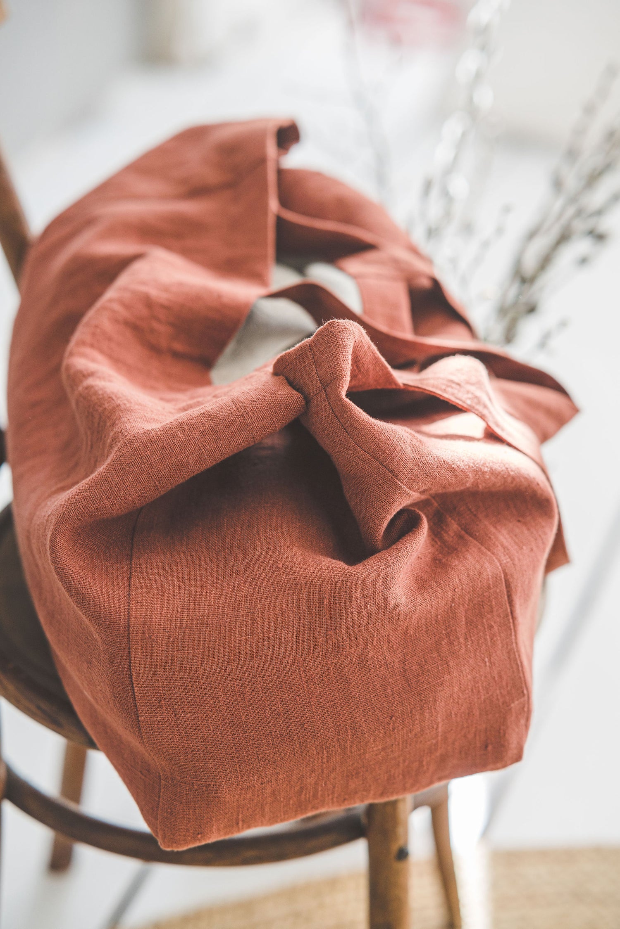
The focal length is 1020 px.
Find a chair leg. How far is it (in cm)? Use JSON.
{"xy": [69, 794], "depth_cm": 95.2}
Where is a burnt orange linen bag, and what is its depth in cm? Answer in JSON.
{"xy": [270, 499], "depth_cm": 55.2}
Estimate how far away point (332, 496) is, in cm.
57.2
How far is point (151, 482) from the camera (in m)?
0.51
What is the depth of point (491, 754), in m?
0.56
